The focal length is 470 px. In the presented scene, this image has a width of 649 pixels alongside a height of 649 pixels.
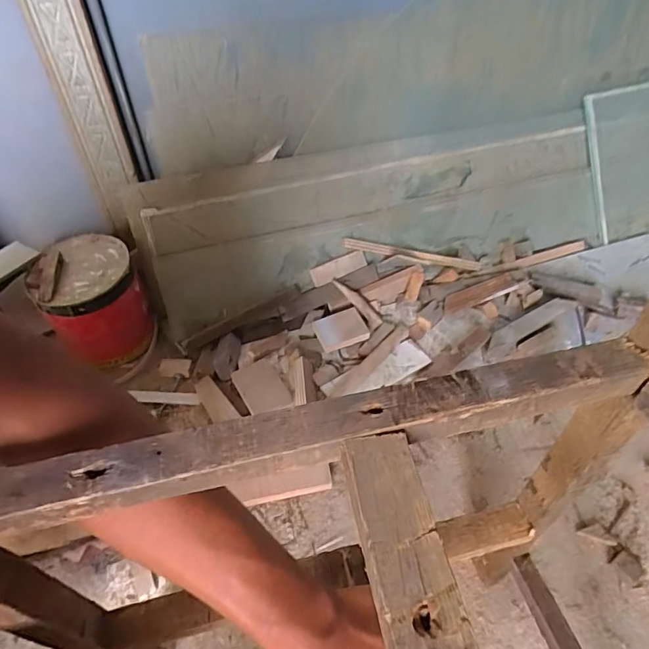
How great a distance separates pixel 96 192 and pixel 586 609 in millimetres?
901

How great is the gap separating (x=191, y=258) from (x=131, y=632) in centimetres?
56.1

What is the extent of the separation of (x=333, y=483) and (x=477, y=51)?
757 millimetres

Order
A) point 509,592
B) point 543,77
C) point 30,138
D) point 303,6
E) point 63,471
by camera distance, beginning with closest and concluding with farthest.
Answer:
point 63,471 → point 509,592 → point 303,6 → point 30,138 → point 543,77

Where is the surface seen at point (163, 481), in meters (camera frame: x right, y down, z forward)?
(-0.070, 0.068, 0.204)

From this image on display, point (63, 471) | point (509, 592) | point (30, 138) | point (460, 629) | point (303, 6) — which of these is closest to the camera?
point (460, 629)

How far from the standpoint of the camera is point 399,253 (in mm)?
832

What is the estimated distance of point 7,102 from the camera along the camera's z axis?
0.694m

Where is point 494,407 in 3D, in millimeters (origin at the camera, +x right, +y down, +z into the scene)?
(83, 41, 230)

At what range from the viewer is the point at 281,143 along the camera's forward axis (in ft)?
2.651

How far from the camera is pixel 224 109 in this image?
0.738 meters

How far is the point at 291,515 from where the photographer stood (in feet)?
1.971

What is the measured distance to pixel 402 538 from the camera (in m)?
0.187

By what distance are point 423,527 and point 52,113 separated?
78.6 cm

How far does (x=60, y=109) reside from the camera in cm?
69.6

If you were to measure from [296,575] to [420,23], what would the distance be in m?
0.814

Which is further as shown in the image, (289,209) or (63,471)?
(289,209)

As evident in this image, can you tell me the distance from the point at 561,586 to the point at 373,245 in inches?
22.03

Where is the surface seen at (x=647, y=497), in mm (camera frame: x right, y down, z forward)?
(419, 224, 609)

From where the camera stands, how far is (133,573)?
56.2 centimetres

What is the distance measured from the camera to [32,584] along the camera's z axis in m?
0.269

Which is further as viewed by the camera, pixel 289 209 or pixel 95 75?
pixel 289 209
